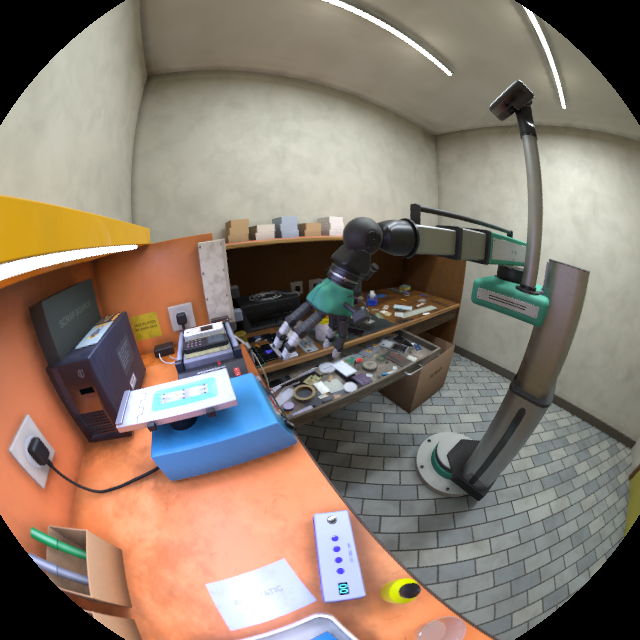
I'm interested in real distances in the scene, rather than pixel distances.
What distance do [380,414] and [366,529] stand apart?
143.6cm

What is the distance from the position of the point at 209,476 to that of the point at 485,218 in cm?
249.2

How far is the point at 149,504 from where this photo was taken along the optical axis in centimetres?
18.6

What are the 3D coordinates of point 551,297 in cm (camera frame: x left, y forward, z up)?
(-73.8, 44.5, 7.2)

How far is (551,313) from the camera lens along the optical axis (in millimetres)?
451

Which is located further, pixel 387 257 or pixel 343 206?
pixel 387 257

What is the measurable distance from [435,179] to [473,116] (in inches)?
34.02

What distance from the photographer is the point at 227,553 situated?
153mm

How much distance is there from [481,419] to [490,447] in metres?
0.83

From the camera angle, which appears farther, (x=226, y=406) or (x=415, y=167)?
(x=415, y=167)

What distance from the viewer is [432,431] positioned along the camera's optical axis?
1.30 metres

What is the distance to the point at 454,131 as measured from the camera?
1.45m

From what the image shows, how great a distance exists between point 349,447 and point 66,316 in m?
1.47

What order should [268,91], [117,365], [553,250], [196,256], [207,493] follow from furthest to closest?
[553,250]
[268,91]
[196,256]
[117,365]
[207,493]

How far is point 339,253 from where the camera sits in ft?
1.30

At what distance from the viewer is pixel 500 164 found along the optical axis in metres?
1.23

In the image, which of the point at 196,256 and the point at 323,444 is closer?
the point at 196,256

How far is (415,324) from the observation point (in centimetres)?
128.2

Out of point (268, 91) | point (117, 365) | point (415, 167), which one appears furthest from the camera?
point (415, 167)

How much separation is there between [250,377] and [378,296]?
1441mm

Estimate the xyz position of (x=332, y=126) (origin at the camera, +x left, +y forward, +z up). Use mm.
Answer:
(-90, 1202, 1392)

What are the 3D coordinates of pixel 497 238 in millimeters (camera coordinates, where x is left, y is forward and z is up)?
(-497, 466, 228)

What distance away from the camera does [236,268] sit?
4.085ft
